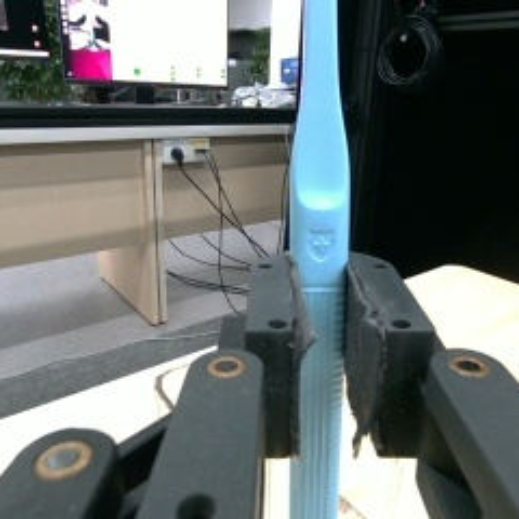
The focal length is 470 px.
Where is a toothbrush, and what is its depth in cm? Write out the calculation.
Pixel: (321, 189)
Opposite edges: (295, 259), (347, 259)
Apparent size = 347 − 295 = 52 px
Real size ≈ 1.1 cm
Distance from the camera = focal length × real size / apparent size = 470 × 1.1 / 52 = 9.9 cm
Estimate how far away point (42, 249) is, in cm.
134.1
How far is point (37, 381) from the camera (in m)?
1.371
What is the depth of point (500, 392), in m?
0.065
